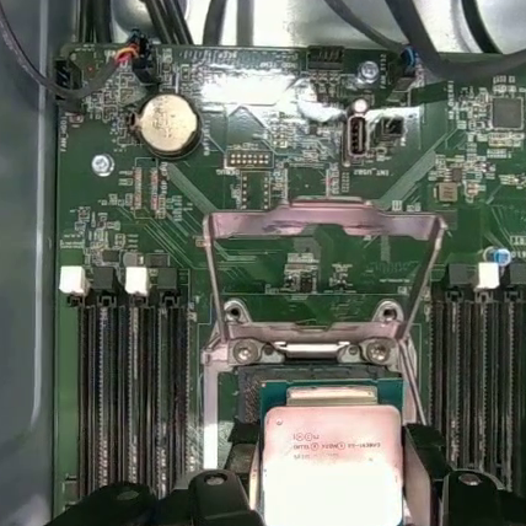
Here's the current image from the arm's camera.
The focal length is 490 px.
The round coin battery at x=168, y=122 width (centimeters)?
For the round coin battery at x=168, y=122, the width is 2.4 centimeters.
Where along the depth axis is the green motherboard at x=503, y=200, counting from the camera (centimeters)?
From the viewpoint of this photo, the green motherboard at x=503, y=200 is 18.1 centimeters away.
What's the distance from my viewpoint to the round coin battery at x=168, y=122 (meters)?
The z-distance from the camera to the round coin battery at x=168, y=122 is 0.169 meters.
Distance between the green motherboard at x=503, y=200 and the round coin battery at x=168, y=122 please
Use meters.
The round coin battery at x=168, y=122 lies at a distance from the green motherboard at x=503, y=200 of about 0.124 meters.
